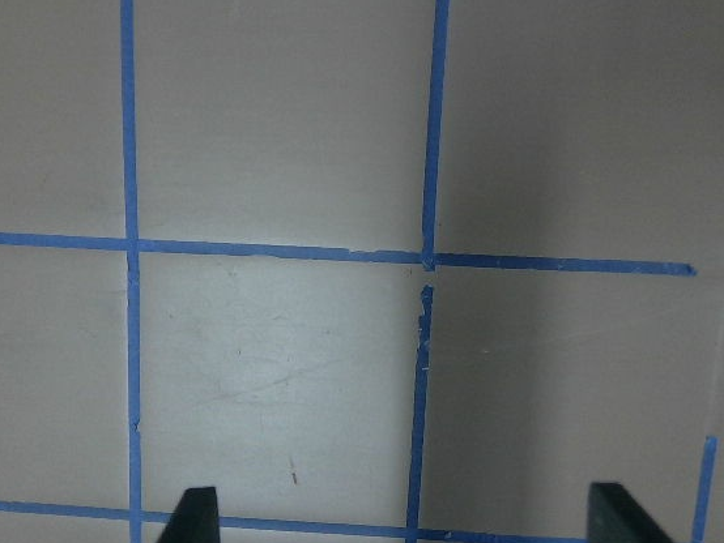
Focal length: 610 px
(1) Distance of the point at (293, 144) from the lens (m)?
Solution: Around 0.47 metres.
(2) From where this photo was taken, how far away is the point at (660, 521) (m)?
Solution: I'd estimate 0.51 metres.
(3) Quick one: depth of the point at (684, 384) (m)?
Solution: I'd say 0.49 metres.
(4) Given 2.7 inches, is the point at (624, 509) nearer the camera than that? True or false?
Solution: false
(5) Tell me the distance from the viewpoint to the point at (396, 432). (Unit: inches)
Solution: The point at (396, 432) sits about 20 inches away.
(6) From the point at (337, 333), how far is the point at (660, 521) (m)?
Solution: Looks like 0.32 metres.
